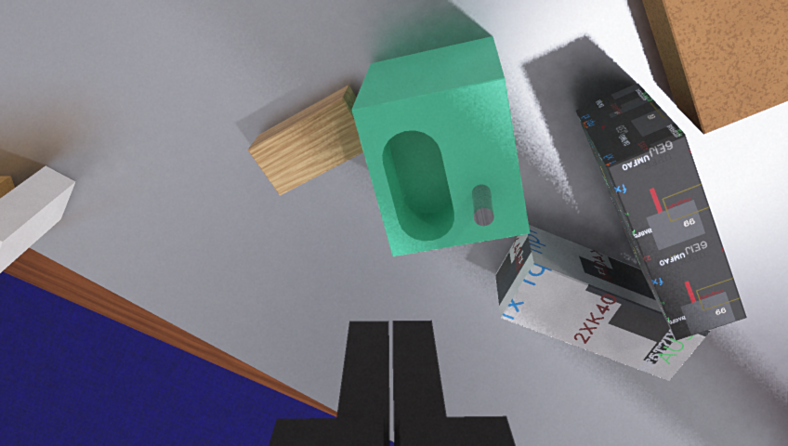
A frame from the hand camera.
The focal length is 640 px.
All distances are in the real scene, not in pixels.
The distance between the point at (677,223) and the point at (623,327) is 90 mm.
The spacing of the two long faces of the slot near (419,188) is 27 mm.
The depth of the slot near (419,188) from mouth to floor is 29 mm.
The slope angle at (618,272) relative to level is 90°.
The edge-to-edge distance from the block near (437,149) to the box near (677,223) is 37 mm.
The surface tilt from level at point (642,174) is 0°.
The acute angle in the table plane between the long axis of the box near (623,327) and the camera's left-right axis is 22°.
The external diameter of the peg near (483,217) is 9 mm.
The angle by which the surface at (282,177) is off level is 0°.
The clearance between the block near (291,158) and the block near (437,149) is 6 mm.
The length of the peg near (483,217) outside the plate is 24 mm.
